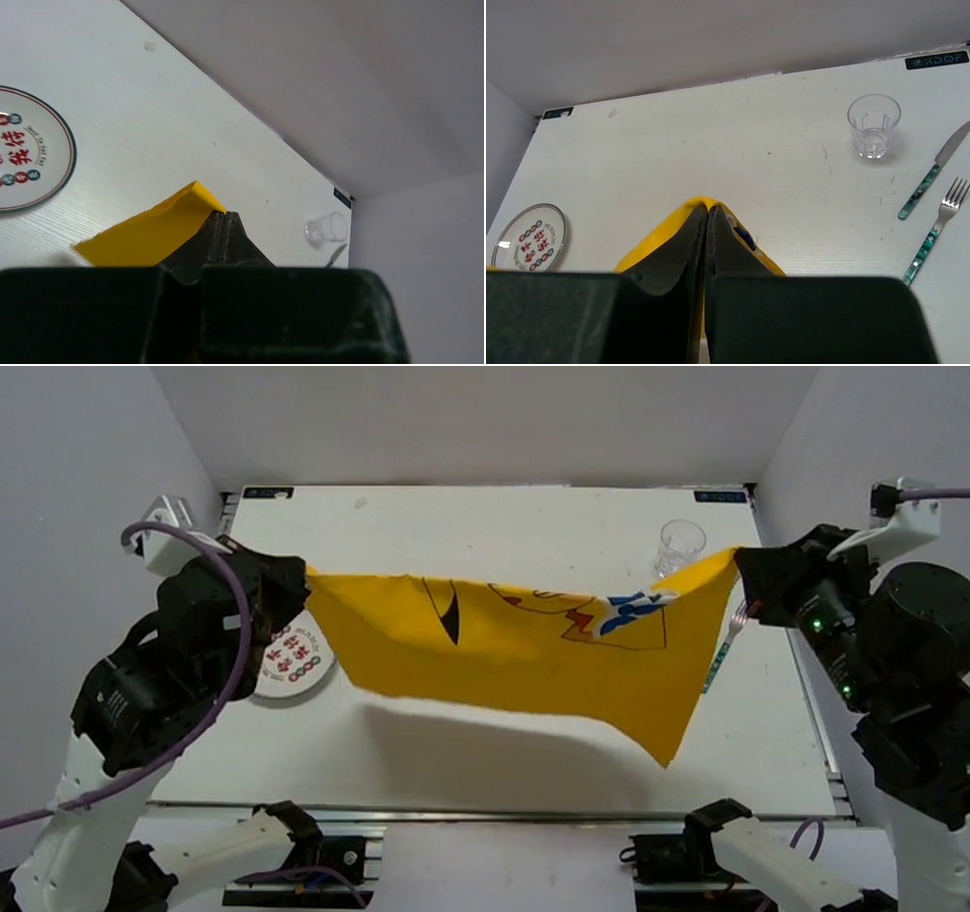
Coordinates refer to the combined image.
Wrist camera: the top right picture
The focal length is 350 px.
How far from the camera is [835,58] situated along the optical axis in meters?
0.779

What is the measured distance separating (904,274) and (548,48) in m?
0.901

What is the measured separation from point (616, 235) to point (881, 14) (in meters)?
0.697

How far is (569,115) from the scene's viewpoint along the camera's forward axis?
3.273ft

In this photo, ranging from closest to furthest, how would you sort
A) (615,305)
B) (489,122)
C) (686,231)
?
1. (615,305)
2. (686,231)
3. (489,122)

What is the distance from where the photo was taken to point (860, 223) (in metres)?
0.586

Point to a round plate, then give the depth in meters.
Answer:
[530,237], 0.812 meters

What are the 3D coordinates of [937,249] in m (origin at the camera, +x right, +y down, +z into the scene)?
(0.317, 0.101, 0.530)

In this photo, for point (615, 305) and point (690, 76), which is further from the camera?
point (690, 76)

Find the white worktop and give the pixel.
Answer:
(733, 151)

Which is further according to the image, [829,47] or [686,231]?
[829,47]

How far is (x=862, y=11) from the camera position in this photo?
0.676 meters

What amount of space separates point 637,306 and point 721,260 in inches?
1.83

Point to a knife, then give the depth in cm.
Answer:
(937, 169), 58.5 cm

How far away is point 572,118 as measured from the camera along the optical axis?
3.248 ft

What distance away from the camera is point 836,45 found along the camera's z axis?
75.1 centimetres

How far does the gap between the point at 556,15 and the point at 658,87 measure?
28.1 cm

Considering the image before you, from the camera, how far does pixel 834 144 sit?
2.218 feet

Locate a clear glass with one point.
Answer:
[874,126]

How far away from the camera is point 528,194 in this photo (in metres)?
0.891

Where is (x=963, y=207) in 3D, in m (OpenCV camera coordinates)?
(0.368, 0.040, 0.547)
